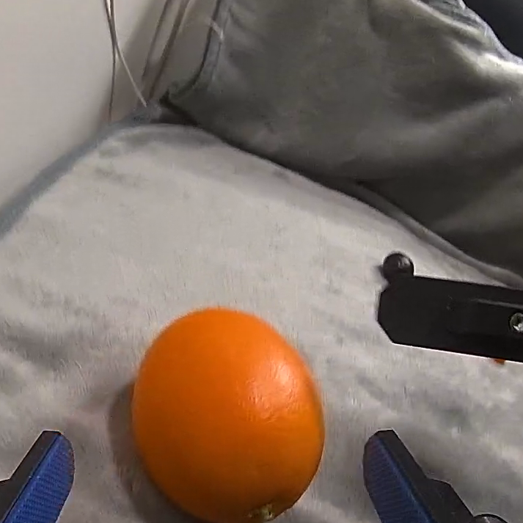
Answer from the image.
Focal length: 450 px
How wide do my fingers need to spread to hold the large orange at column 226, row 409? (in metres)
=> 0.065 metres.
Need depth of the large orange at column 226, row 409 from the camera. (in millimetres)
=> 120 millimetres.
